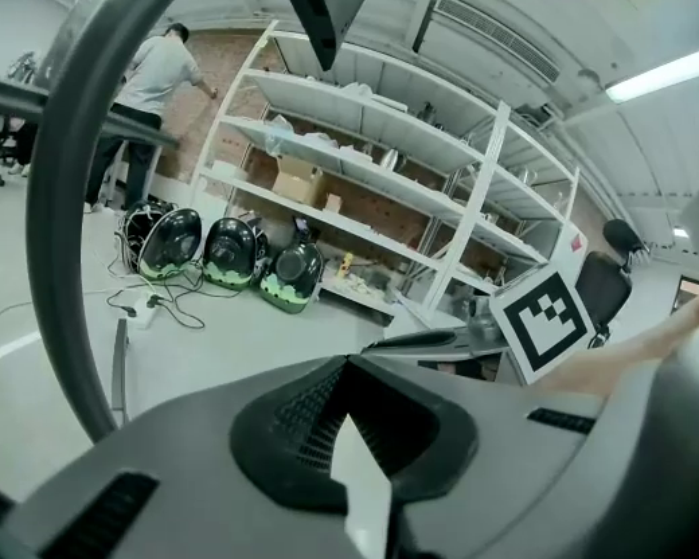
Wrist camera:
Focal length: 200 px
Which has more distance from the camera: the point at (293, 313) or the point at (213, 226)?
the point at (293, 313)
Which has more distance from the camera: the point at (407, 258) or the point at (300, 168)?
the point at (407, 258)
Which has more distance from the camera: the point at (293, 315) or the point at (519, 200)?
the point at (519, 200)
